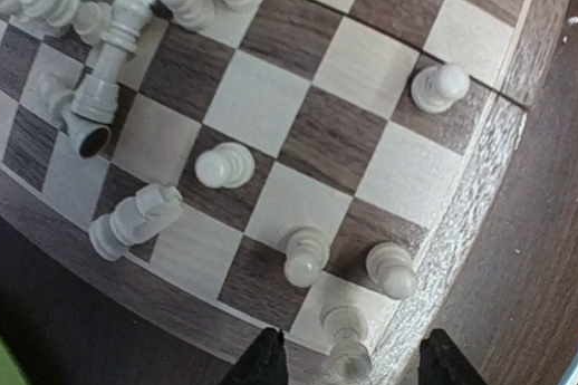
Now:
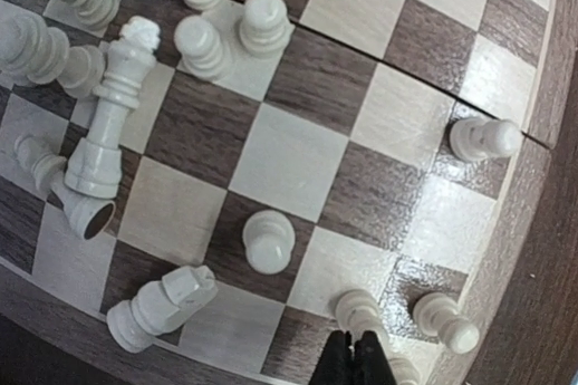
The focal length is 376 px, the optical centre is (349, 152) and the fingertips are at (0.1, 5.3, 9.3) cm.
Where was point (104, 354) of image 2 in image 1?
[88, 266]
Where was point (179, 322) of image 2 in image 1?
[146, 234]
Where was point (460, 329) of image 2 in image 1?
[394, 273]
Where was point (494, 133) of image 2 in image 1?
[439, 75]
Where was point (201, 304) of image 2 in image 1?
[167, 221]
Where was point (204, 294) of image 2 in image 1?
[169, 209]
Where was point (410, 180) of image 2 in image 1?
[367, 125]
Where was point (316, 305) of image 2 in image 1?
[271, 237]
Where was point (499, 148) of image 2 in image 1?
[445, 92]
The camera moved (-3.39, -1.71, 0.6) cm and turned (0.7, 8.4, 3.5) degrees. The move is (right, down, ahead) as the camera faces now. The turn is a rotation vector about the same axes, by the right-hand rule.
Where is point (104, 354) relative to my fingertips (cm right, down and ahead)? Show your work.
In image 1: (88, 266)
Lens distortion: large, but it mostly cancels out here
Corrected for the turn = (88, 266) rotated by (-0.7, -8.4, -3.5) degrees = (4, 305)
Disparity in x = 4 - 104 = -100 px
Pixels from centre = 4 - 349 = -345 px
Depth = (focal length · move right - pixels from centre · move ahead) / disparity = (376 · (-3.39) - (-345) · 0.6) / (-100) = (-1274.64 - (-207)) / (-100) = -1067.64 / (-100) = 10.7 cm
Right of the camera ≈ -9.3 cm
Down from the camera ≈ 7.6 cm
Offset = (right, down, depth) - fingertips = (-9.3, 7.6, 10.7) - (0.1, 5.3, 9.3) = (-9.4, 2.3, 1.4) cm
Between the fingers? no
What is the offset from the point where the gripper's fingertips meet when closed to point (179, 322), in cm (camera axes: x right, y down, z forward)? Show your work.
In image 1: (146, 234)
Lens distortion: large, but it mostly cancels out here
Corrected for the turn = (146, 234) rotated by (-0.7, -8.4, -3.5) degrees = (74, 262)
Disparity in x = 74 - 179 = -105 px
Pixels from centre = 74 - 349 = -275 px
Depth = (focal length · move right - pixels from centre · move ahead) / disparity = (376 · (-3.39) - (-275) · 0.6) / (-105) = (-1274.64 - (-165)) / (-105) = -1109.64 / (-105) = 10.6 cm
Right of the camera ≈ -5.6 cm
Down from the camera ≈ 5.6 cm
Offset = (right, down, depth) - fingertips = (-5.6, 5.6, 10.6) - (0.1, 5.3, 9.3) = (-5.7, 0.3, 1.3) cm
Between the fingers? no
